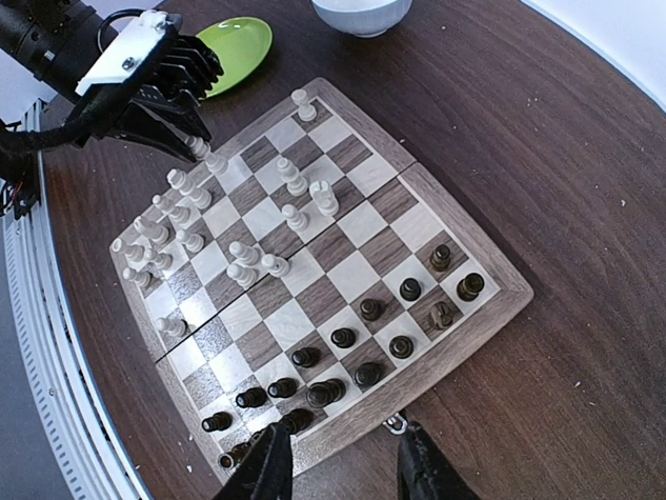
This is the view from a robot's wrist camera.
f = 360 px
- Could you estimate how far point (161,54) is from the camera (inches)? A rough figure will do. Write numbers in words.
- five inches
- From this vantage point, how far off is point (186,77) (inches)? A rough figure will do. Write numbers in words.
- five inches
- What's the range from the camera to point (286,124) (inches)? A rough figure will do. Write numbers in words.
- thirteen inches
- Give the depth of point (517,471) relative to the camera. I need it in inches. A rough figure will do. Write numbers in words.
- nine inches
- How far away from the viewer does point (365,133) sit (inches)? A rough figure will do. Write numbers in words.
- twelve inches
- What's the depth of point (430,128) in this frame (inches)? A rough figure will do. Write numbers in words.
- thirteen inches
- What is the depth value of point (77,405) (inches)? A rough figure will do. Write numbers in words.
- twelve inches
